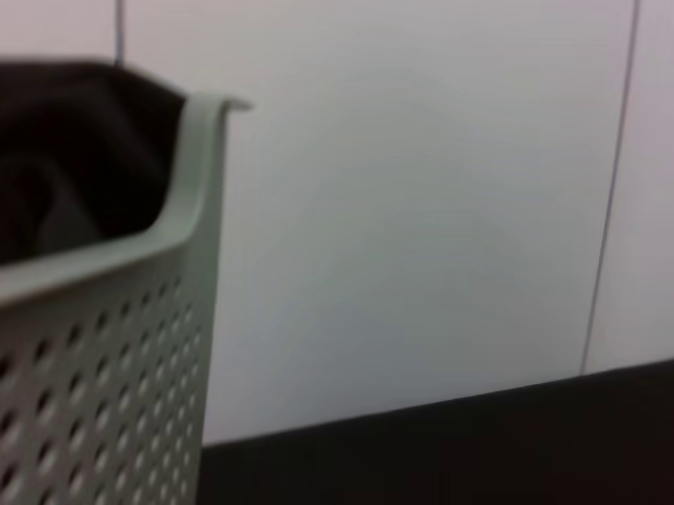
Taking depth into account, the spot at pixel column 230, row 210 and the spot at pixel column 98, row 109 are 22.2cm apart.
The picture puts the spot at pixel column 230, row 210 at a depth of 39.2cm.
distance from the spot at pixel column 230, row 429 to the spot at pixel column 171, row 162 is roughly 28.8cm
